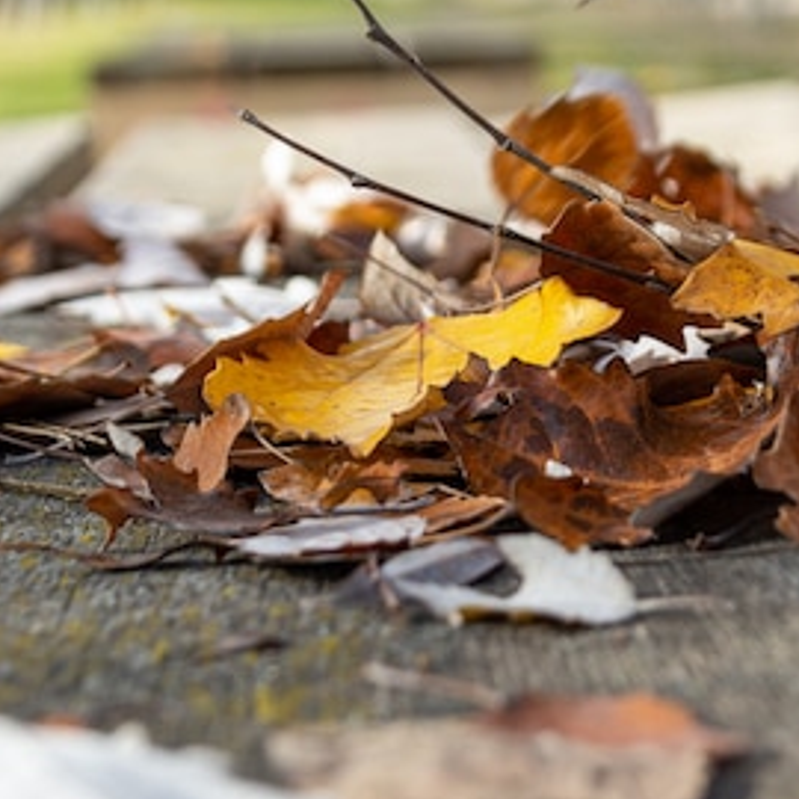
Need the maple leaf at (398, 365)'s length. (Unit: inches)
3.5 inches
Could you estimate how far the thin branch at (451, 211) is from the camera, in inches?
24.5 inches
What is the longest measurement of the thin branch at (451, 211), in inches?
3.6 inches
